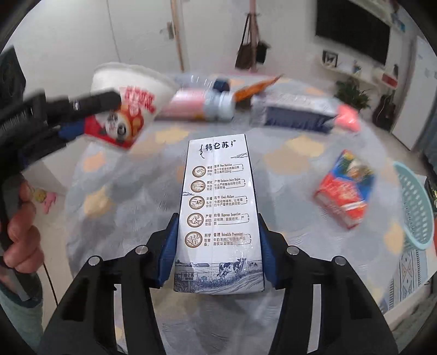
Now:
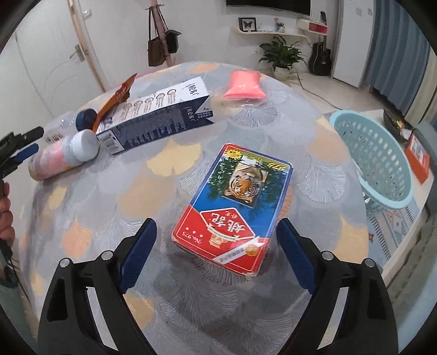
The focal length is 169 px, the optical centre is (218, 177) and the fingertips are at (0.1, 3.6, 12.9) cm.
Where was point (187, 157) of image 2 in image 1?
[316, 149]
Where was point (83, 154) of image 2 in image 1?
[228, 113]
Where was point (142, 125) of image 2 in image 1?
[289, 114]
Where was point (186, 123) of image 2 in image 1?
[313, 127]
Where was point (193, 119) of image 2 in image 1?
[320, 126]
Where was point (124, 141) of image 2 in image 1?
[268, 119]
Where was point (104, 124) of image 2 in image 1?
[257, 100]
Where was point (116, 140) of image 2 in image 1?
[263, 115]
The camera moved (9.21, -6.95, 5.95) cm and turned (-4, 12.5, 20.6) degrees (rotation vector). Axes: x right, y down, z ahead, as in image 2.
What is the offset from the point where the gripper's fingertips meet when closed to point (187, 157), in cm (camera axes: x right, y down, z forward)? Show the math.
Match in image 1: (316, 149)
Lens distortion: too large to triangulate
Depth by eye ~ 15.6 cm
Right of the camera = (x - centre x) * depth / focal length = (187 - 218) * 15.6 / 169 = -2.9 cm
Down from the camera = (y - centre y) * depth / focal length = (157 - 177) * 15.6 / 169 = -1.8 cm
From the fingertips = (right, down, depth) - fingertips = (-2.9, -1.8, 15.6) - (0.1, 3.6, 12.9) = (-3.0, -5.4, 2.7) cm
Is that point where the fingertips would close? no
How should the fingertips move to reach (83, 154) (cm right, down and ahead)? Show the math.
Match in image 1: (228, 113)
Lens distortion: too large to triangulate
Depth by eye ~ 15.4 cm
Right of the camera ~ -16.4 cm
Down from the camera ~ -2.8 cm
From the fingertips = (right, down, depth) - fingertips = (-16.4, -2.8, 15.4) - (0.1, 3.6, 12.9) = (-16.5, -6.4, 2.5) cm
Is that point where the fingertips would close? no
